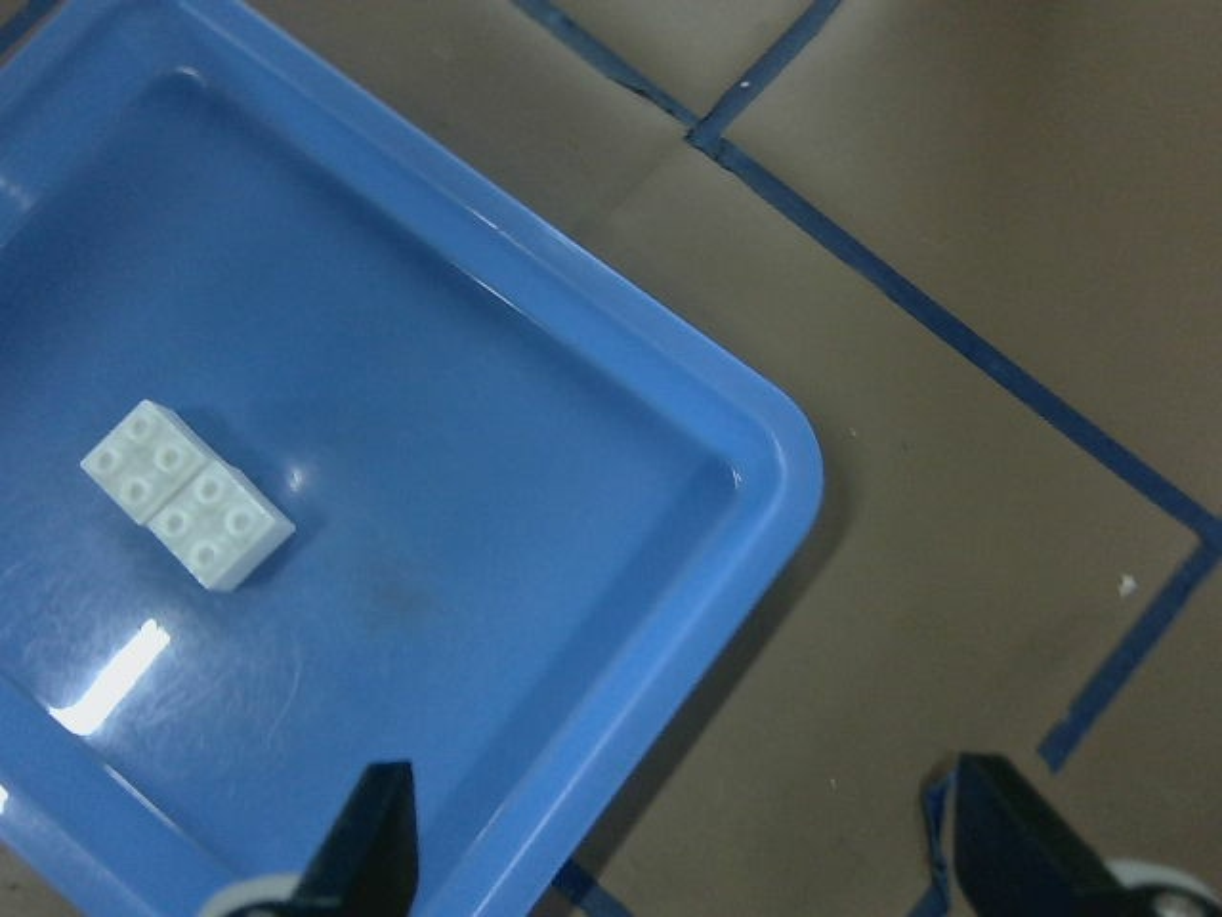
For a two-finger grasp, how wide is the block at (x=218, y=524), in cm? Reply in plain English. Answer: The real-world width of the block at (x=218, y=524) is close to 3.6 centimetres.
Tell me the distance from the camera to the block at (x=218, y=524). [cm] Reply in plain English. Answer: Relative to the camera, the block at (x=218, y=524) sits at a depth of 30.2 centimetres.
